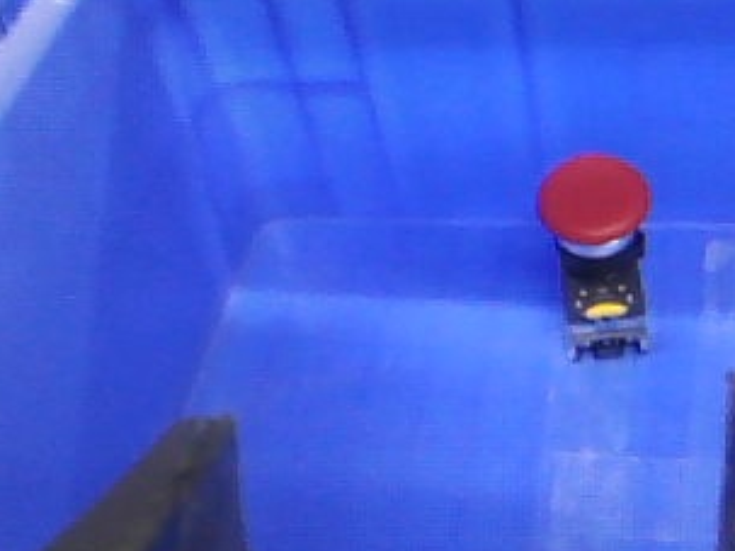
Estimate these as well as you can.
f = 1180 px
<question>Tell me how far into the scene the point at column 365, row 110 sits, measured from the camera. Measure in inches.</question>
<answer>About 17.7 in.</answer>
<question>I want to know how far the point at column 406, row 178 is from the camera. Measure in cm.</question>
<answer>47.2 cm, roughly.</answer>
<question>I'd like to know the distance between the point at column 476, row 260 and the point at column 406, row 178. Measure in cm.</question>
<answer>Approximately 4.3 cm.</answer>
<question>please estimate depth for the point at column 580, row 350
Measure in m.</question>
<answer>0.430 m.</answer>
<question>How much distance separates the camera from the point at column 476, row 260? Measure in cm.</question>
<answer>Its depth is about 47.1 cm.</answer>
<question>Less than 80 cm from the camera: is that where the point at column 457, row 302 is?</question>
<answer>Yes</answer>
